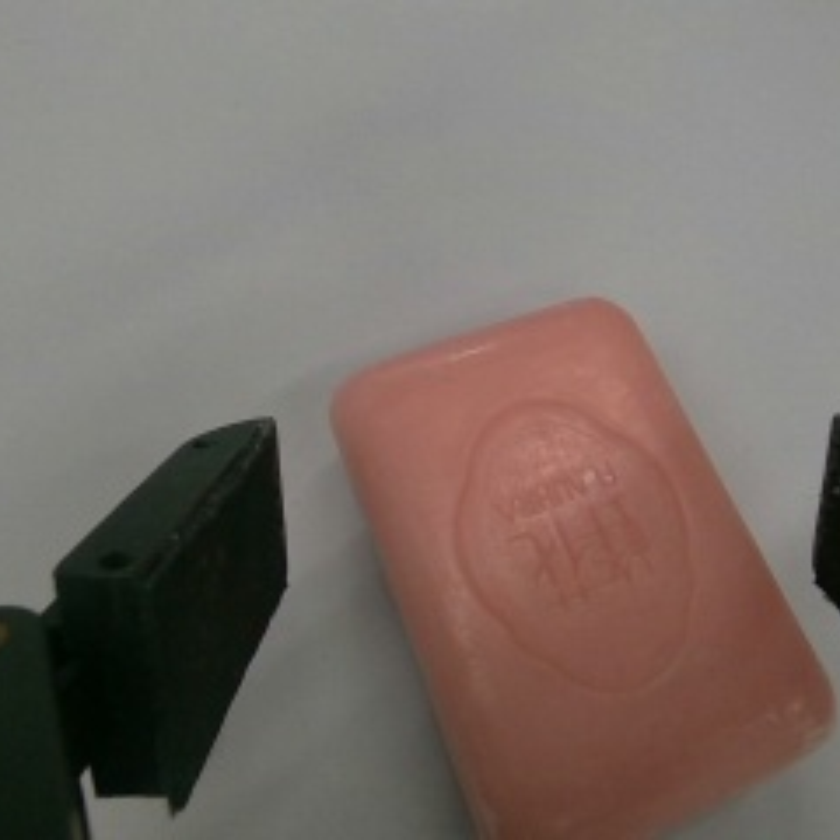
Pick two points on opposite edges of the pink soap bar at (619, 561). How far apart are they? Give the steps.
Physical span: about 5.0 cm
Opposite edges: (412, 636), (741, 518)
Span in pixels = sqrt((741 - 412)^2 + (636 - 518)^2) = 350 px
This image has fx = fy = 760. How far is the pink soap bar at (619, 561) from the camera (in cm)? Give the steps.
Depth = focal length * physical span / span in pixels = 760 * 5.0 / 350 = 10.9 cm
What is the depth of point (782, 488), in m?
0.142
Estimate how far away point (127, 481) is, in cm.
13.7
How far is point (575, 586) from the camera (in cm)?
10.4
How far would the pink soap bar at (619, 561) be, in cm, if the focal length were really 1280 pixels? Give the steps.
Depth = focal length * physical span / span in pixels = 1280 * 5.0 / 350 = 18.3 cm
